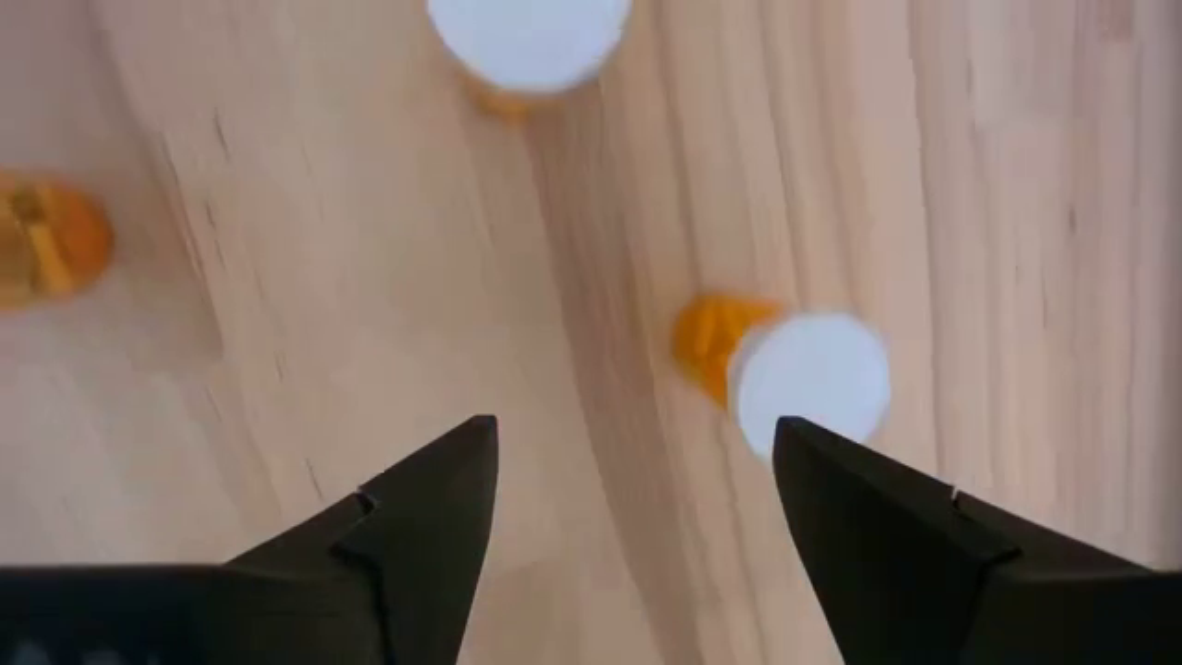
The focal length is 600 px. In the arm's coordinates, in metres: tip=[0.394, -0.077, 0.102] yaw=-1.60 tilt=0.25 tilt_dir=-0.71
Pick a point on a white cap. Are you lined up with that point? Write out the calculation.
White cap: at (809, 368)
Where the gripper would land: (568, 340)
Gap right in the picture: about 0.058 m
Gap up in the picture: about 0.002 m
Picture right, in the arm's axes = (cos(yaw), sin(yaw)) = (cos(-1.60), sin(-1.60)) = (-0.029, -1.000)
Picture up, in the arm's axes = (-sin(yaw), cos(yaw)) = (1.000, -0.029)
Move = gap right * picture right + gap up * picture up = 0.058 * (-0.029, -1.000) + 0.002 * (1.000, -0.029) = (0.000, -0.058) m
Goal = tip + move = (0.394, -0.077) + (0.000, -0.058) = (0.394, -0.135) m
Distance to move = sqrt(0.000^2 + (-0.058)^2) = 0.058 m
Lined up (within 0.02 m)? 0.058 >= 0.02, so no
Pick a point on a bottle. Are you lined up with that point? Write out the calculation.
Bottle: at (56, 231)
Where the gripper would land: (568, 340)
Gap right in the picture: about -0.143 m
Gap up in the picture: about 0.038 m
Picture right, in the arm's axes = (cos(yaw), sin(yaw)) = (cos(-1.60), sin(-1.60)) = (-0.029, -1.000)
Picture up, in the arm's axes = (-sin(yaw), cos(yaw)) = (1.000, -0.029)
Move = gap right * picture right + gap up * picture up = -0.143 * (-0.029, -1.000) + 0.038 * (1.000, -0.029) = (0.042, 0.142) m
Goal = tip + move = (0.394, -0.077) + (0.042, 0.142) = (0.436, 0.065) m
Distance to move = sqrt(0.042^2 + 0.142^2) = 0.148 m
Lined up (within 0.02 m)? 0.148 >= 0.02, so no
